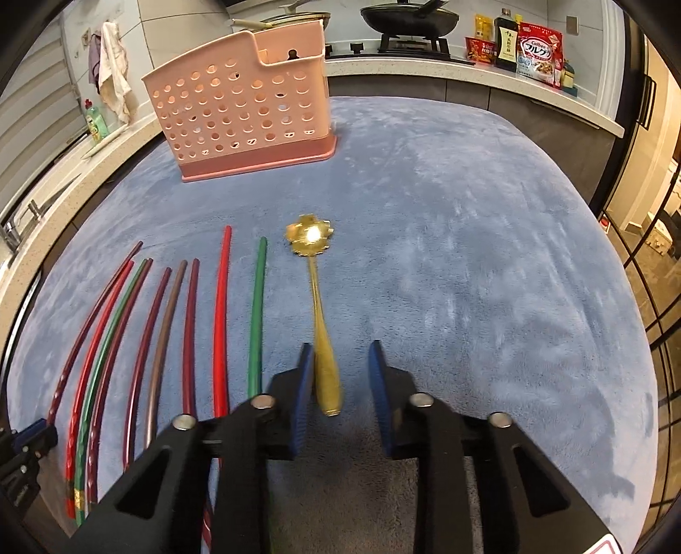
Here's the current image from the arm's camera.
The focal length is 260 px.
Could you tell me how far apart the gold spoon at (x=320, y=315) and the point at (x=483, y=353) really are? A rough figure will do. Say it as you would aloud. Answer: eighty-seven millimetres
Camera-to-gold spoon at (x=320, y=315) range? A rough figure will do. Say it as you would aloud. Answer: one hundred thirty-nine millimetres
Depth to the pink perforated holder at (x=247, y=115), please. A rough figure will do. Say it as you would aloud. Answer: one hundred ninety-six millimetres
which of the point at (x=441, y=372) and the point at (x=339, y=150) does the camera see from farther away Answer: the point at (x=339, y=150)
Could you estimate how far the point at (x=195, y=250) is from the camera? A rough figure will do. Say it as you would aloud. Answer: one hundred seventy-nine millimetres
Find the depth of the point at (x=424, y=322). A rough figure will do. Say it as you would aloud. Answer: one hundred thirty-one millimetres
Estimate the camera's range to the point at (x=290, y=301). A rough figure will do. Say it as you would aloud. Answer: one hundred forty-six millimetres
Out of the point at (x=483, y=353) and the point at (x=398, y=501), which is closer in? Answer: the point at (x=398, y=501)
